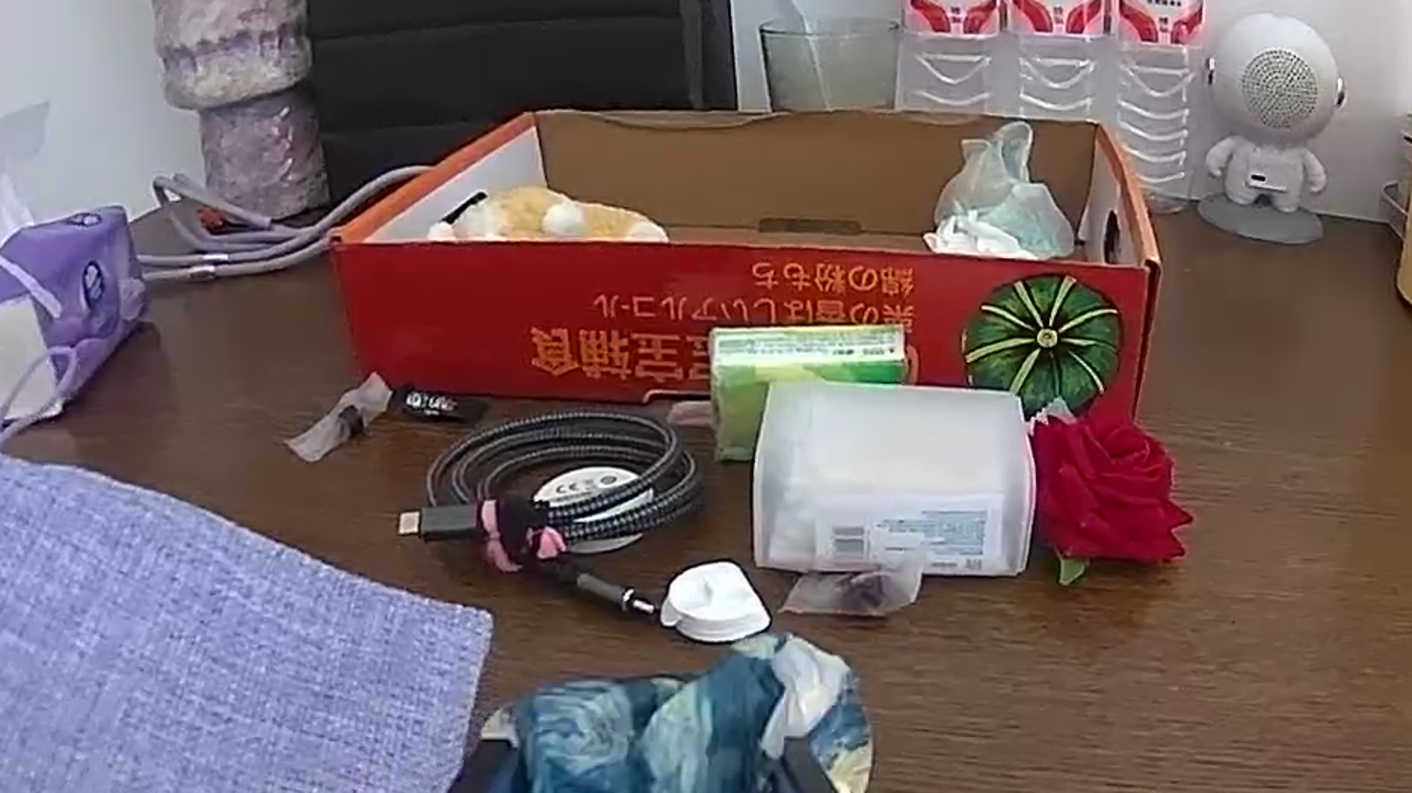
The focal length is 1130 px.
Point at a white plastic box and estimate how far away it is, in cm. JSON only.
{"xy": [861, 472], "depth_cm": 32.6}
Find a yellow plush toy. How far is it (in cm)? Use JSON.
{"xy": [526, 213], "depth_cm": 44.2}
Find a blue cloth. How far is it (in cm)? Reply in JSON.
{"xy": [642, 780], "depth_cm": 13.1}
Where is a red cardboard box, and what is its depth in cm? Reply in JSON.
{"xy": [786, 254], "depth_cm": 39.9}
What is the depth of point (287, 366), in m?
0.525
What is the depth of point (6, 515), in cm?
18.9
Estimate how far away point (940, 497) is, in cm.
31.9
